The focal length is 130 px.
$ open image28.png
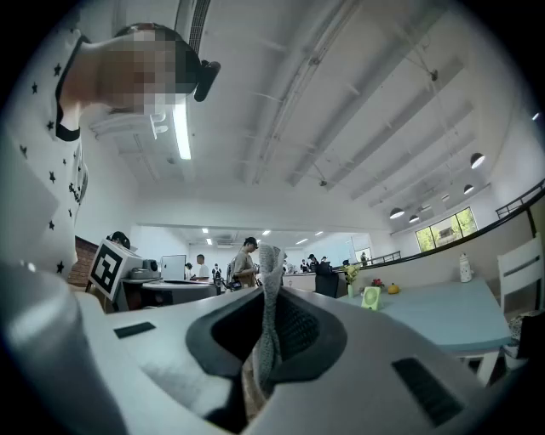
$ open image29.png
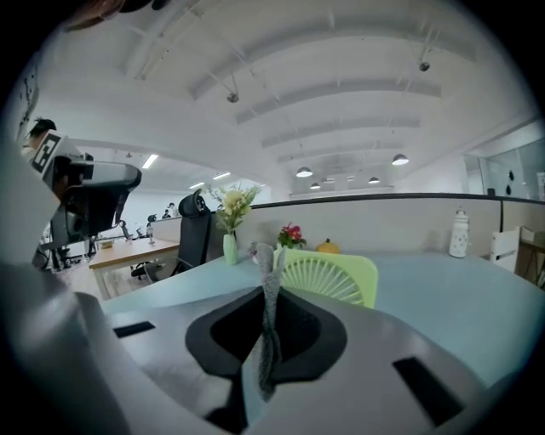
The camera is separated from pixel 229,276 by 0.4m.
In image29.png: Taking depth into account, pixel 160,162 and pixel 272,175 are 4.2m apart.
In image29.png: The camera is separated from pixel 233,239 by 0.5m.
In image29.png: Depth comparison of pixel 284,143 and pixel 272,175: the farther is pixel 272,175.
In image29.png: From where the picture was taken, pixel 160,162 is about 3.3m away.
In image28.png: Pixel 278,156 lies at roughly 2.8m from the camera.
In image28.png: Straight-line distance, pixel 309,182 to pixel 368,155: 1.9m.
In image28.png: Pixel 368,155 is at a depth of 2.7m.
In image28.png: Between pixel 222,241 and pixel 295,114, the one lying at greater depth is pixel 222,241.
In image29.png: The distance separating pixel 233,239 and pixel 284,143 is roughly 4.6m.
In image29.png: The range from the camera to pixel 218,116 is 2.4m.
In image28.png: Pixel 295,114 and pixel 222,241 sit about 5.3m from each other.
